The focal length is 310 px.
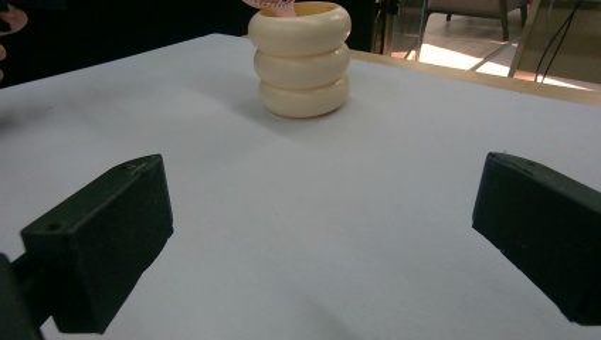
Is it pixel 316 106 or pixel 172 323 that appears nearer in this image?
pixel 172 323

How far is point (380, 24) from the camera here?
1.504 meters

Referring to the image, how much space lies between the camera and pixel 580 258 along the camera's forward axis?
0.206 feet

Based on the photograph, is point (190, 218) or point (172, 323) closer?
point (172, 323)

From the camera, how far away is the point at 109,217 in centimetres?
6.2

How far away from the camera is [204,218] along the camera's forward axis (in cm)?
22.0

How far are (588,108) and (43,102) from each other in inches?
25.67

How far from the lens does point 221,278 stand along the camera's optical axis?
0.179 meters

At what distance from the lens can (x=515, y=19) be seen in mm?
3169

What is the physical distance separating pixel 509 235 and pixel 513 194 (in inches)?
0.44

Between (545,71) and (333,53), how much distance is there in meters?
1.363

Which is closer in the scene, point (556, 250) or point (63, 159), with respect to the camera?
point (556, 250)

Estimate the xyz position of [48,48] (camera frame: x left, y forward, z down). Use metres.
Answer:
(0.607, 0.740, -0.293)

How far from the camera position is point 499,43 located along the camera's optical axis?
276.3 cm

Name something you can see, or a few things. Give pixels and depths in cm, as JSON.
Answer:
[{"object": "cream ribbed cup", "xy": [304, 58], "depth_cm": 29.3}]

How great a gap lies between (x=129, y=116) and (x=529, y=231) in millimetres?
399

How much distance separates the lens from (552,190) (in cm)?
6.8

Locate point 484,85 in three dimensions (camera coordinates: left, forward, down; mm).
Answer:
(-220, 366, -101)
